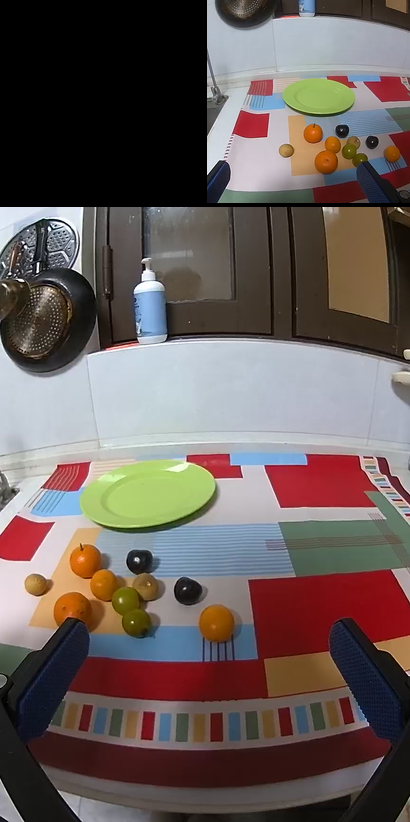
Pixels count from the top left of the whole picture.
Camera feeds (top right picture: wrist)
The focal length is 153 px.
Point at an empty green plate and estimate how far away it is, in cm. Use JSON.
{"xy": [318, 96], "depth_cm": 46.6}
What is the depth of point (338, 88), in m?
0.490
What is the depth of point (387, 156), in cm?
25.2
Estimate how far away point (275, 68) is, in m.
0.561
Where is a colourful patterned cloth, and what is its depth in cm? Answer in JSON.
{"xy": [407, 146], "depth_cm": 28.5}
